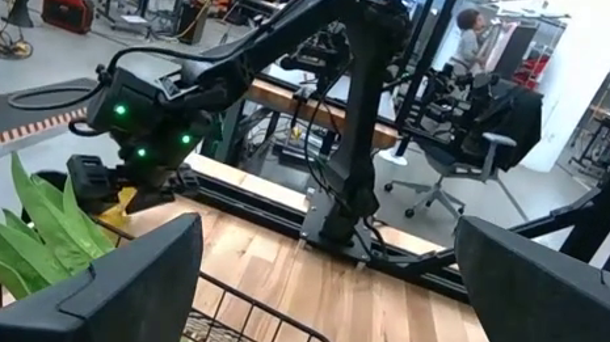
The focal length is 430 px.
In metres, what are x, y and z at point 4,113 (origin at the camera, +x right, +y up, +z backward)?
(-1.949, 0.374, -2.692)

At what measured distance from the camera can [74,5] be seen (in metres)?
4.802

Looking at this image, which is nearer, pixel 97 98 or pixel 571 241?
pixel 97 98

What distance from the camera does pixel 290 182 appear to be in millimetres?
2721

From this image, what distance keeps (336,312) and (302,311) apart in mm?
54

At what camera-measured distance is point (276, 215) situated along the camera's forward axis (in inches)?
30.24

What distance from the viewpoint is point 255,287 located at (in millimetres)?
598

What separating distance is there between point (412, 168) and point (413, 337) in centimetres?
330.4

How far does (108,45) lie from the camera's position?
493.4 centimetres

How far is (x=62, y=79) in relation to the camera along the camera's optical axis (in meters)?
3.514

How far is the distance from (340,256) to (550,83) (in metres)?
5.195

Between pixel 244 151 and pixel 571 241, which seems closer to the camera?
pixel 571 241

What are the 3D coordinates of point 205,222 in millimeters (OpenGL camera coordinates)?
(-165, -84, -703)

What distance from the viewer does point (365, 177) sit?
0.690 metres

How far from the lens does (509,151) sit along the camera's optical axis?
9.697ft

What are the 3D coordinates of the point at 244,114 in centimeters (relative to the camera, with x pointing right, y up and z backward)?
(-30.8, 28.8, -215.6)

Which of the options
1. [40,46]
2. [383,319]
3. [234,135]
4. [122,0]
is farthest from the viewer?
[122,0]

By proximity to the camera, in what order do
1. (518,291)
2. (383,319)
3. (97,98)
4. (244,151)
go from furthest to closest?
1. (244,151)
2. (383,319)
3. (97,98)
4. (518,291)

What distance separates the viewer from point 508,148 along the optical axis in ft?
9.686

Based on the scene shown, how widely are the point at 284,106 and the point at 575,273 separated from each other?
171.4cm

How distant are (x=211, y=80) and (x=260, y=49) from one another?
70mm

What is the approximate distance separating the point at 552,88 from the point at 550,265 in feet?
18.782

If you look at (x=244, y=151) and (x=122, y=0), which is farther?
(x=122, y=0)
